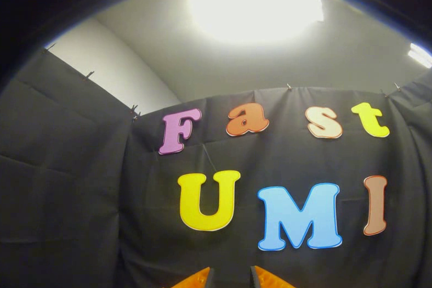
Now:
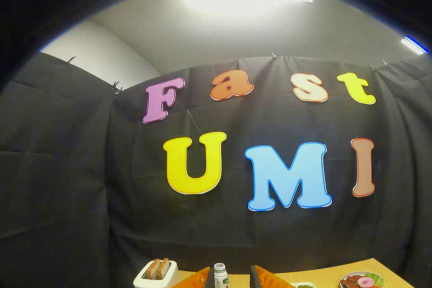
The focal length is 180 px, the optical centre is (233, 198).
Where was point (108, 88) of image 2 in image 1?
[127, 111]
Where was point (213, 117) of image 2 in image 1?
[228, 153]
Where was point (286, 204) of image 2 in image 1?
[297, 245]
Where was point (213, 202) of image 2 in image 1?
[224, 238]
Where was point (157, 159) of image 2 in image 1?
[170, 192]
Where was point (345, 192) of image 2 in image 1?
[356, 231]
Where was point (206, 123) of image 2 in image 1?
[221, 160]
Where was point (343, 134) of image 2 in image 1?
[356, 172]
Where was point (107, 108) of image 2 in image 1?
[124, 132]
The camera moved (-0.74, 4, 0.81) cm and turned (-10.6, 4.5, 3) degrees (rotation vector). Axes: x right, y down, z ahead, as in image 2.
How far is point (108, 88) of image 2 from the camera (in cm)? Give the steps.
In image 1: (127, 111)
Lens distortion: too large to triangulate
Depth ~ 67.6 cm
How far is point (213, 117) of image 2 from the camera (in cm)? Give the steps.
In image 1: (228, 153)
Lens distortion: too large to triangulate
Depth ~ 67.7 cm
